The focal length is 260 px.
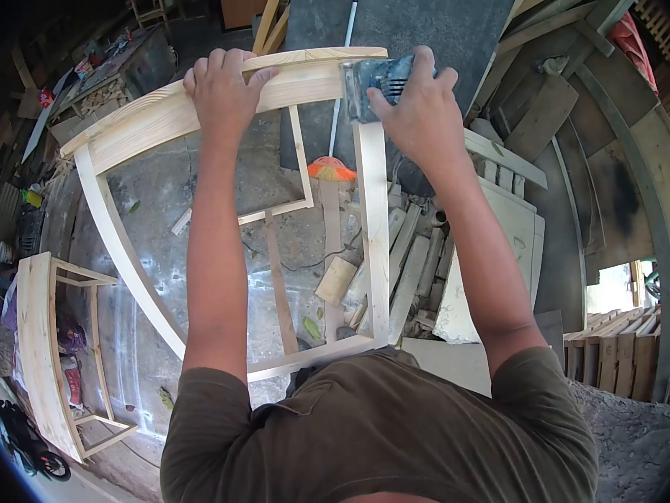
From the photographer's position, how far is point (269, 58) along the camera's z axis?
27.5cm

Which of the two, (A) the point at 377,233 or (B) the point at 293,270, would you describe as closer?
(A) the point at 377,233

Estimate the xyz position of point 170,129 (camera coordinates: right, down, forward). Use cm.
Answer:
(-25.2, -18.3, 30.0)

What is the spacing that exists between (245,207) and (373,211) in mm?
1325

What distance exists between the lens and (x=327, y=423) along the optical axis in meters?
0.212

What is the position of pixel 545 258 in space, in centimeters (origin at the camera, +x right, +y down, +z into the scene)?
(112.3, 3.7, 103.7)

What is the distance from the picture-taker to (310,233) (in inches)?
62.16

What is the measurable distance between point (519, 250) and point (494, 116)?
1.290m

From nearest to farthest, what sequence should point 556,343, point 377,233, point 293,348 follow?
1. point 377,233
2. point 293,348
3. point 556,343

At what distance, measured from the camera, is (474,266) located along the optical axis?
0.269 m

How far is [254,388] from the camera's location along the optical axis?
1299 millimetres

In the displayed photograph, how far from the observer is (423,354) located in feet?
4.193

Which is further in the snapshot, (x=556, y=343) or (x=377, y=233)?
(x=556, y=343)

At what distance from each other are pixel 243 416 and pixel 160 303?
37.2 cm

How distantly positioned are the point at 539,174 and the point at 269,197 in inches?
67.56

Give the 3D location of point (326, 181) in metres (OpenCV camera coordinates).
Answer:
(-0.058, -0.455, 1.641)

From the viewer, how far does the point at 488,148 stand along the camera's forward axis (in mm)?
1052

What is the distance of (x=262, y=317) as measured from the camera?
4.678 ft

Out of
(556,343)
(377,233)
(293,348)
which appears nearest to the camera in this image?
(377,233)

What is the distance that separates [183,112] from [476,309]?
0.494m

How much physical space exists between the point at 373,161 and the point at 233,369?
38.5 cm

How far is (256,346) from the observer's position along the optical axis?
136.4cm
